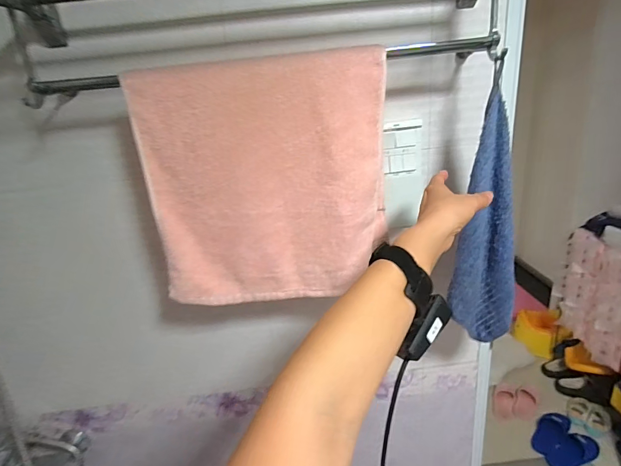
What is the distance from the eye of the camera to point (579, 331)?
1719 mm

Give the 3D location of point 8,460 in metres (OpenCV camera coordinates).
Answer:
(-0.544, 0.409, 0.654)

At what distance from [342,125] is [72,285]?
2.074 feet

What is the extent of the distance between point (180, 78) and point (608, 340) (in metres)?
1.917

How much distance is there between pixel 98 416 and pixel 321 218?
622 mm

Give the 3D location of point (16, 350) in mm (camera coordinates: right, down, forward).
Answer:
(-538, 214, 664)

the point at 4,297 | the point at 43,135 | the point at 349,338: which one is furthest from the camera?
the point at 4,297

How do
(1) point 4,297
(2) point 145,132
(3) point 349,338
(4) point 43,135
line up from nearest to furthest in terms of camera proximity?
(3) point 349,338 → (2) point 145,132 → (4) point 43,135 → (1) point 4,297

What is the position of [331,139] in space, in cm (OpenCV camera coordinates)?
(2.8, -12.4, 48.2)

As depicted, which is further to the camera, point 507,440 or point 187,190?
point 507,440

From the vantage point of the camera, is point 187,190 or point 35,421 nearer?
point 187,190

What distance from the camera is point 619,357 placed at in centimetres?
150.9

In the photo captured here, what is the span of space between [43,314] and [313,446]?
0.705 m

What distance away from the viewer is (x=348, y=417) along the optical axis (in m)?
0.251

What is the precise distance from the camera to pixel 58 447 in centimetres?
74.8

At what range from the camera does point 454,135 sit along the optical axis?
588 millimetres

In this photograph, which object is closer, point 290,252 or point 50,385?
point 290,252

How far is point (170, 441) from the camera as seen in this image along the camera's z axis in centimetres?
76.8

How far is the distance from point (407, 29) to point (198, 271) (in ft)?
1.527

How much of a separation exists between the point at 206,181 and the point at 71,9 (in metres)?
0.296

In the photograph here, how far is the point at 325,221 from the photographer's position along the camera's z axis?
0.520 m

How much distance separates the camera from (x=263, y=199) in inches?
20.37

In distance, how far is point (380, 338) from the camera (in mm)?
285
